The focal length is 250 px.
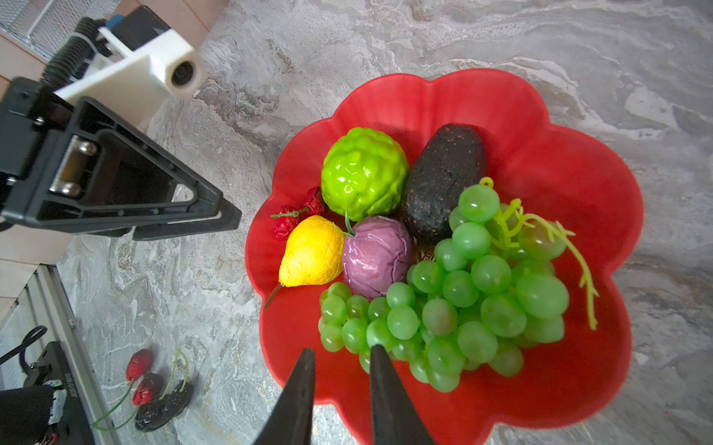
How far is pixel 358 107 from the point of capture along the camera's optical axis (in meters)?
0.23

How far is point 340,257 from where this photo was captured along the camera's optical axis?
0.652 feet

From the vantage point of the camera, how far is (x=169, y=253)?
344mm

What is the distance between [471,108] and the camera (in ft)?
0.64

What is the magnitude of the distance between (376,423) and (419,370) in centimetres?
9.8

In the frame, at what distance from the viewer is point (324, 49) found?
13.84 inches

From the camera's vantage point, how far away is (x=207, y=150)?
0.39 metres

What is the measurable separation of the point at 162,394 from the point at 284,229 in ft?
0.75

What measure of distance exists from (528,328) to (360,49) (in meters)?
0.33

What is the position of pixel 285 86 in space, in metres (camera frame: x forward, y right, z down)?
(0.361, -0.079, -0.178)

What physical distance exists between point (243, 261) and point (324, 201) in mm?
137

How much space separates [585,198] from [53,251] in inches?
32.14

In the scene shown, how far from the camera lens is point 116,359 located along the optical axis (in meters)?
0.32

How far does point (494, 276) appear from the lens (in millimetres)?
120

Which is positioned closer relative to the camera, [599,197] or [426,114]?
[599,197]

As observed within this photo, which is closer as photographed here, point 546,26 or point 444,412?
point 444,412

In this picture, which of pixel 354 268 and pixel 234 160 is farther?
pixel 234 160

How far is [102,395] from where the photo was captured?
0.31 metres

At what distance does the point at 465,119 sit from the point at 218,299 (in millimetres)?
298

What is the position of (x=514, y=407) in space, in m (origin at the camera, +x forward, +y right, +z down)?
(0.122, 0.086, 0.088)

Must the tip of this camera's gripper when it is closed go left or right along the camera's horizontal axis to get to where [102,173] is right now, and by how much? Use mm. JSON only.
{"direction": "left", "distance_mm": 129}

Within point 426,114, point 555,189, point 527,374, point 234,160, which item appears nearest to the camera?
point 527,374

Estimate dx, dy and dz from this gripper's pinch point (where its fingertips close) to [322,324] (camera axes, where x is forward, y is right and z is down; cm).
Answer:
(9.2, -1.2, 2.5)

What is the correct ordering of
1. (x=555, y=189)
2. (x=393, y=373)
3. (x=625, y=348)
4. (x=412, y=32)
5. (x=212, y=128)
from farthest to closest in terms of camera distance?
1. (x=212, y=128)
2. (x=412, y=32)
3. (x=555, y=189)
4. (x=625, y=348)
5. (x=393, y=373)

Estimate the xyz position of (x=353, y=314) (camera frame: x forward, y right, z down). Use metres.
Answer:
(0.177, 0.009, 0.065)

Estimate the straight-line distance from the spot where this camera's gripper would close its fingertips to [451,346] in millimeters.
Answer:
70

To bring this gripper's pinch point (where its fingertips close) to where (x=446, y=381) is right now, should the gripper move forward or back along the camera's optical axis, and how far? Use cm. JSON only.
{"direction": "forward", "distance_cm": 4.2}
